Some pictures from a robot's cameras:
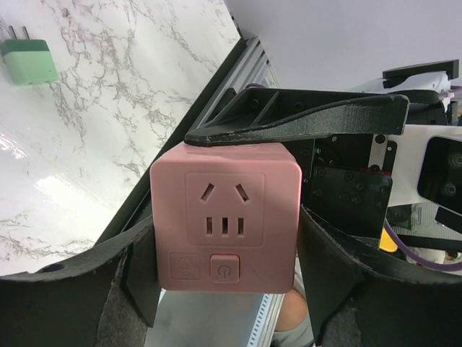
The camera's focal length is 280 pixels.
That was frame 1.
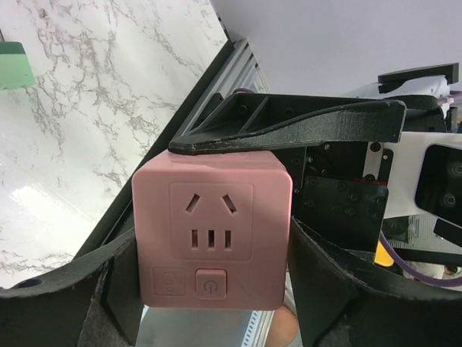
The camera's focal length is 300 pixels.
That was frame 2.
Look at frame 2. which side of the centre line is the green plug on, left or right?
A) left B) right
A
